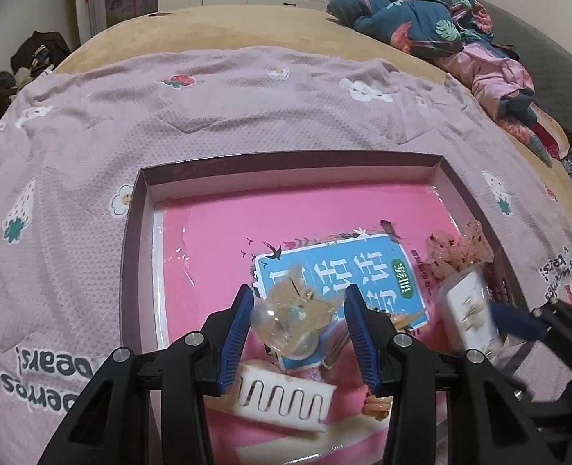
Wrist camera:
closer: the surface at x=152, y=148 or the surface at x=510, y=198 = the surface at x=152, y=148
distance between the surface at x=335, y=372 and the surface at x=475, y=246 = 15 centimeters
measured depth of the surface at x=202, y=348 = 7 centimeters
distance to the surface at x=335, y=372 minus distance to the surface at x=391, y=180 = -10 centimeters
